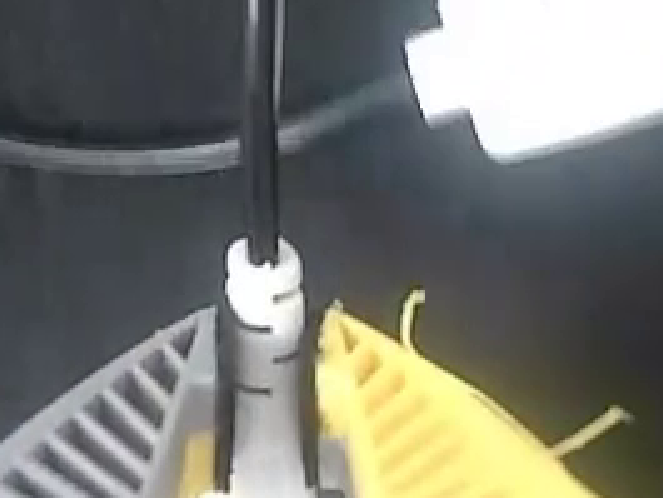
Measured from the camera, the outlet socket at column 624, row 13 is 6.5 inches away.
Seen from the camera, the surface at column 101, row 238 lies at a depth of 7.7 inches.
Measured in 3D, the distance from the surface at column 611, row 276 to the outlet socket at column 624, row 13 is 1.8 inches.
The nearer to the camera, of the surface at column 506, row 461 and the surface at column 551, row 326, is the surface at column 506, row 461.
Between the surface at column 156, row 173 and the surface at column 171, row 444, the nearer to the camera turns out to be the surface at column 171, row 444.
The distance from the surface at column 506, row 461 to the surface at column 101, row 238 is 4.3 inches.
